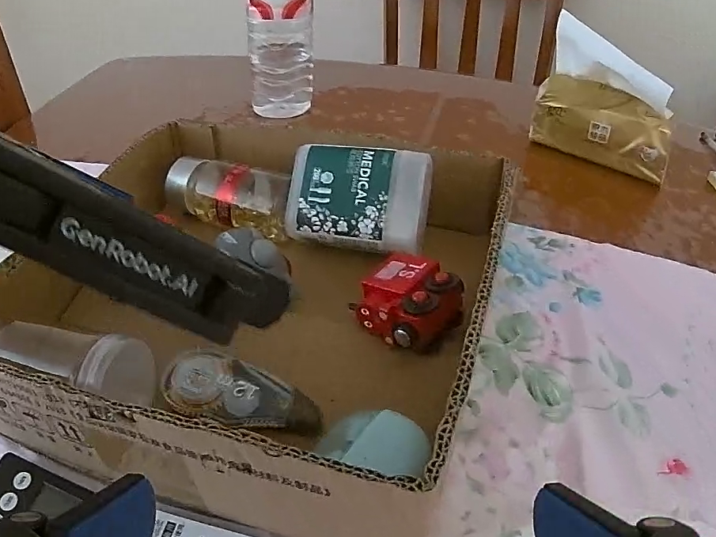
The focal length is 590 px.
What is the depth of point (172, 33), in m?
1.321
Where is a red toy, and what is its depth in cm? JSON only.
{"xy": [412, 302], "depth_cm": 29.4}
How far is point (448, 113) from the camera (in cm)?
55.3
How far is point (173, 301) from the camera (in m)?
0.128
